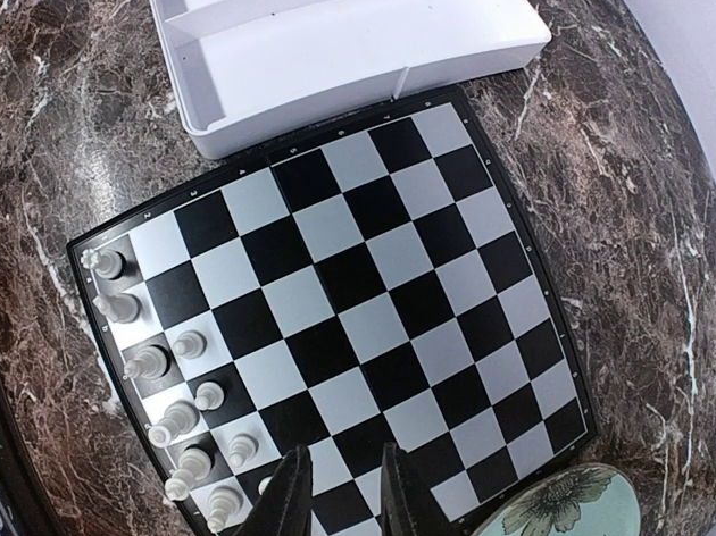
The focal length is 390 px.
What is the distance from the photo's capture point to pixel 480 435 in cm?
22.3

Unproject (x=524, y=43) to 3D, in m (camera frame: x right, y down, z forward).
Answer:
(0.121, -0.161, 0.232)

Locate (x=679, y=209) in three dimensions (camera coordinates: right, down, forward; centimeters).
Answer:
(31.7, -5.7, 29.2)

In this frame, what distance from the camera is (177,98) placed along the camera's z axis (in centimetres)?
19.6

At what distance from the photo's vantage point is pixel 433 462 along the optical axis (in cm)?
21.7

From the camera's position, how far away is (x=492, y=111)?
10.50 inches

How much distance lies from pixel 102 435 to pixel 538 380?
0.29 m

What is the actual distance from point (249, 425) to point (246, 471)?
0.03 m

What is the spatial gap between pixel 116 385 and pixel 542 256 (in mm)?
282

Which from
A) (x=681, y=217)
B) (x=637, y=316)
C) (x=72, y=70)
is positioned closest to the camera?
(x=72, y=70)

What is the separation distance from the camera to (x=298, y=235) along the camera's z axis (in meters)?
0.22

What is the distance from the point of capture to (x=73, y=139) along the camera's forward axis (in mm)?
219

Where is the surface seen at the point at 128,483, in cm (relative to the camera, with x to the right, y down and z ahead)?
(-15.2, 14.4, 20.1)

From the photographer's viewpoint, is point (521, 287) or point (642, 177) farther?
point (642, 177)

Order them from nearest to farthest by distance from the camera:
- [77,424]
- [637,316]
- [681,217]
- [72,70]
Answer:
[77,424] → [72,70] → [637,316] → [681,217]

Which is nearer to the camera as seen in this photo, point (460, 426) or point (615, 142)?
point (460, 426)

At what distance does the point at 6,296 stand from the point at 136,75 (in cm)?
18.9

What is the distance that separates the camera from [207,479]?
195 millimetres

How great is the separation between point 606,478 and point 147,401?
0.33m

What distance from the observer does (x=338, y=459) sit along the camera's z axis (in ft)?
0.68

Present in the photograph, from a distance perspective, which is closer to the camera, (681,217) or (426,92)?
(426,92)

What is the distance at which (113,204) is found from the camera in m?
0.22

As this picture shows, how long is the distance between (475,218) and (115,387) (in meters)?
0.24
